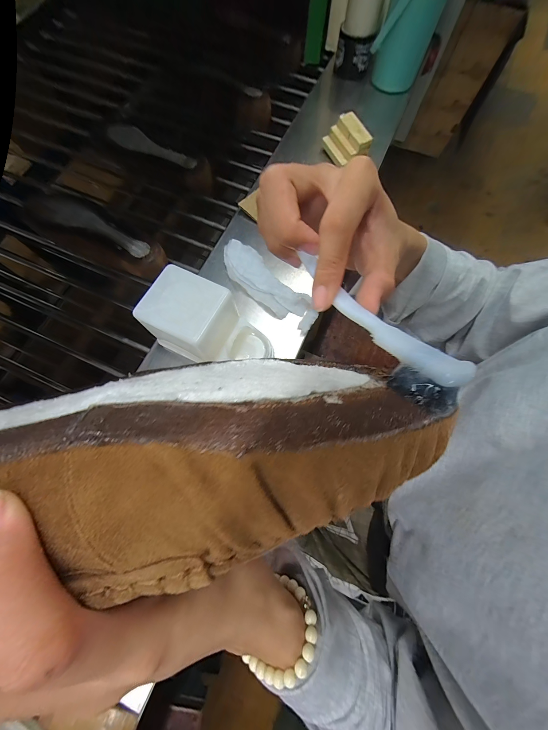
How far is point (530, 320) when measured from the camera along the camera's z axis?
23.8 cm

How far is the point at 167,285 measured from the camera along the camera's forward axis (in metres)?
0.353

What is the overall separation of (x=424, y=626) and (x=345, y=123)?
0.784 meters

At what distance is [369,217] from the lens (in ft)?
0.515

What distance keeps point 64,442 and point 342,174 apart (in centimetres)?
18.3

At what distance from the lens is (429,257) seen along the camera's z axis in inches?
8.95

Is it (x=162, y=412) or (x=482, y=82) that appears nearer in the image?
(x=162, y=412)

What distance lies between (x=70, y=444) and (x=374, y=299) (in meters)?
0.142

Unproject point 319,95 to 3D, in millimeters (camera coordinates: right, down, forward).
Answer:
(121, -727, 679)

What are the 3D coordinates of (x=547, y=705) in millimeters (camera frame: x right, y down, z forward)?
(129, 160, 118)

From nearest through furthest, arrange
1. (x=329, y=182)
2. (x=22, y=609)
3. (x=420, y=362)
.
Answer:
(x=22, y=609)
(x=420, y=362)
(x=329, y=182)

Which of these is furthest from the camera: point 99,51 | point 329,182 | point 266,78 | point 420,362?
point 99,51

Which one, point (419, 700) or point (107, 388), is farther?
point (419, 700)

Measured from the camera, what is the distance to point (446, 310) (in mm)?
286

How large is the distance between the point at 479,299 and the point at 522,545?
0.237 metres

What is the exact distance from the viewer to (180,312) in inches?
13.59

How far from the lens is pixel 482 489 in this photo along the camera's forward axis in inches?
7.50

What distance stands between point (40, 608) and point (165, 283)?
0.350 m

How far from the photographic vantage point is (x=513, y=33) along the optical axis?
1166 mm

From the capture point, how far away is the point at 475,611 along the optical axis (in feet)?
0.505

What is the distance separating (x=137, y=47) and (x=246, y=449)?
51.60 inches

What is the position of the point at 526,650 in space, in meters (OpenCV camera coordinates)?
(0.130, 0.147, 0.130)

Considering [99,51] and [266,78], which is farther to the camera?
[99,51]
